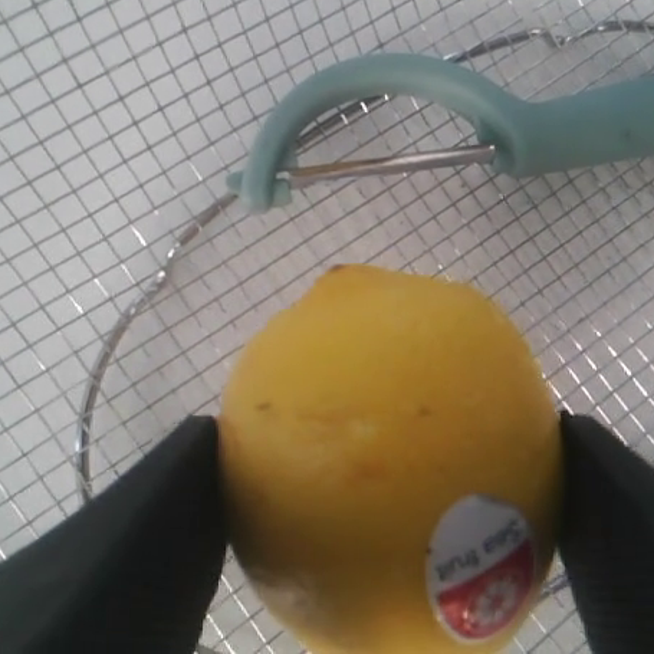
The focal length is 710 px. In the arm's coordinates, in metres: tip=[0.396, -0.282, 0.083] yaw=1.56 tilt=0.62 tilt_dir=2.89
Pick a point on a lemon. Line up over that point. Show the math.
Lemon: at (390, 452)
Where the gripper would land: (390, 466)
Gap right in the picture ≈ -0.005 m
Gap up in the picture ≈ 0.003 m
Picture right, in the arm's axes = (cos(yaw), sin(yaw)) = (cos(1.56), sin(1.56)) = (0.011, 1.000)
Picture up, in the arm's axes = (-sin(yaw), cos(yaw)) = (-1.000, 0.011)
Move = gap right · picture right + gap up · picture up = -0.005 · (0.011, 1.000) + 0.003 · (-1.000, 0.011) = (-0.003, -0.005) m
New position = tip + move = (0.396, -0.282) + (-0.003, -0.005) = (0.393, -0.287) m
Length of the move = √((-0.003)² + (-0.005)²) = 0.006 m
Lined up before moving (within 0.02 m)? 0.006 < 0.02, so yes
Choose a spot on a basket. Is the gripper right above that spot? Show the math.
Basket: at (39, 180)
Where the gripper would land: (390, 466)
Gap right in the picture ≈ -0.068 m
Gap up in the picture ≈ 0.056 m
Picture right, in the arm's axes = (cos(yaw), sin(yaw)) = (cos(1.56), sin(1.56)) = (0.011, 1.000)
Picture up, in the arm's axes = (-sin(yaw), cos(yaw)) = (-1.000, 0.011)
Move = gap right · picture right + gap up · picture up = -0.068 · (0.011, 1.000) + 0.056 · (-1.000, 0.011) = (-0.057, -0.067) m
New position = tip + move = (0.396, -0.282) + (-0.057, -0.067) = (0.339, -0.349) m
Length of the move = √((-0.057)² + (-0.067)²) = 0.088 m
Lined up (within 0.02 m)? 0.088 ≥ 0.02, so no
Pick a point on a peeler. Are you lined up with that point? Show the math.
Peeler: at (614, 117)
Where the gripper would land: (390, 466)
Gap right in the picture ≈ 0.058 m
Gap up in the picture ≈ 0.081 m
Picture right, in the arm's axes = (cos(yaw), sin(yaw)) = (cos(1.56), sin(1.56)) = (0.011, 1.000)
Picture up, in the arm's axes = (-sin(yaw), cos(yaw)) = (-1.000, 0.011)
Move = gap right · picture right + gap up · picture up = 0.058 · (0.011, 1.000) + 0.081 · (-1.000, 0.011) = (-0.080, 0.059) m
New position = tip + move = (0.396, -0.282) + (-0.080, 0.059) = (0.316, -0.223) m
Length of the move = √((-0.080)² + 0.059²) = 0.099 m
Lined up (within 0.02 m)? 0.099 ≥ 0.02, so no
